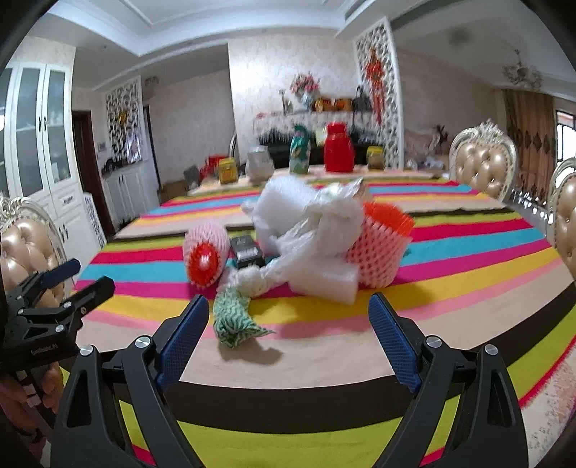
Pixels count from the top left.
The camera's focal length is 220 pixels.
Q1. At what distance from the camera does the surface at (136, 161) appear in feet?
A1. 9.3 feet from the camera.

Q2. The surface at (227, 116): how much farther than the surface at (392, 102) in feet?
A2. 4.2 feet farther.

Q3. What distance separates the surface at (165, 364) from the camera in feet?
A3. It's about 0.2 feet away.

